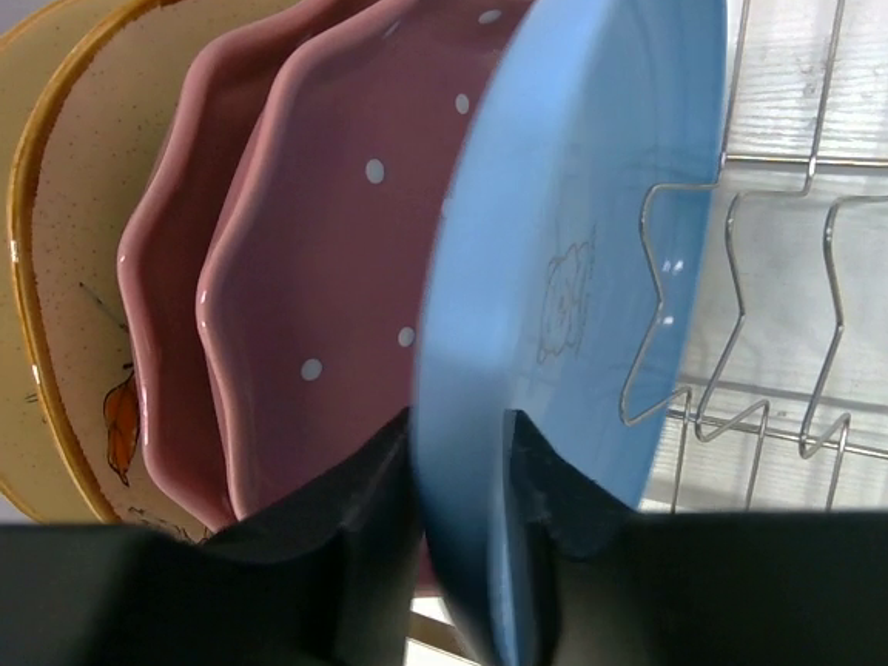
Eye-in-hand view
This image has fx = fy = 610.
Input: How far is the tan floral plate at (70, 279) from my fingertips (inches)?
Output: 3.9 in.
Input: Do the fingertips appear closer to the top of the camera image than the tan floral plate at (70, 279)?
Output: No.
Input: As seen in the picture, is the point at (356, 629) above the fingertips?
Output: No.
